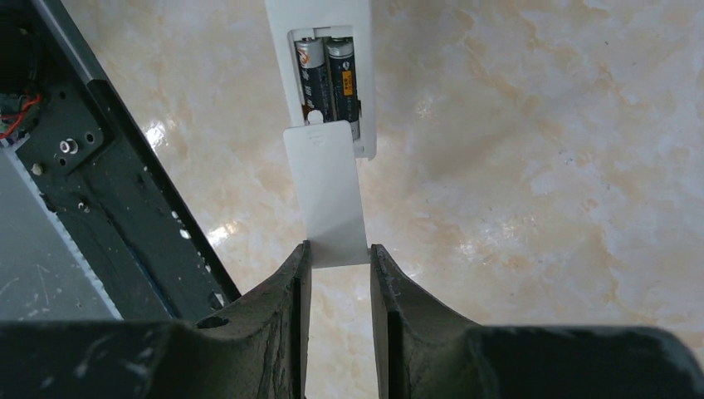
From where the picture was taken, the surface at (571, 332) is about 3.4 cm away.
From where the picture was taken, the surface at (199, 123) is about 27.7 cm away.
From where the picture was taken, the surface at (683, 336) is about 22.6 cm away.
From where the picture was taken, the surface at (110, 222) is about 31.5 cm away.
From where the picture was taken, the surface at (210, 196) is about 29.0 cm away.
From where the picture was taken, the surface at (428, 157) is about 24.0 cm away.
